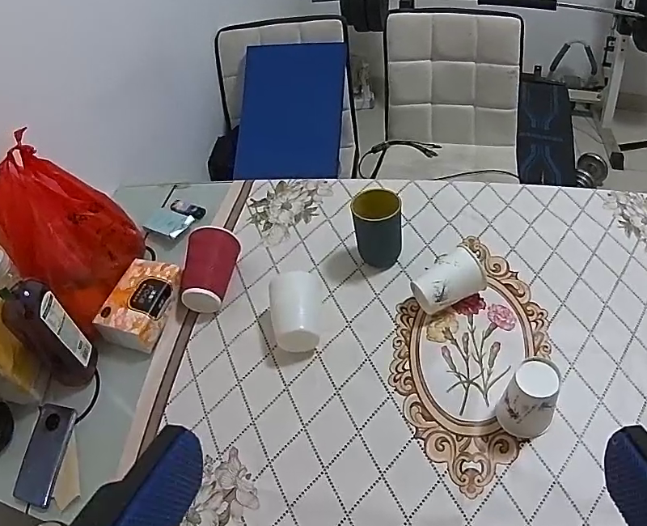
Q1. Find the distance between the spot at pixel <361, 265> and the camera.
A1. roughly 75.8cm

Q2. the depth at the spot at pixel <491, 179>?
A2. roughly 132.1cm

Q3. how far apart the spot at pixel <475, 108> and the spot at pixel <491, 179>
A3. roughly 24.0cm

Q4. I'm wondering how far the spot at pixel <133, 5> is from the spot at pixel <377, 294>.
A4. roughly 83.5cm

